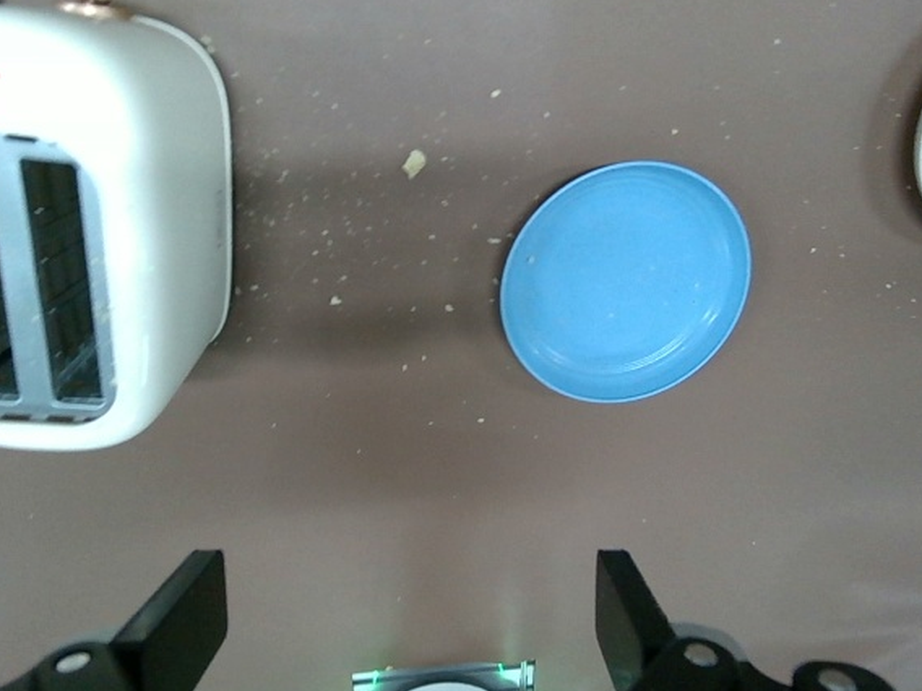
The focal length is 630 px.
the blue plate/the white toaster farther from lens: the blue plate
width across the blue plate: 19.9 cm
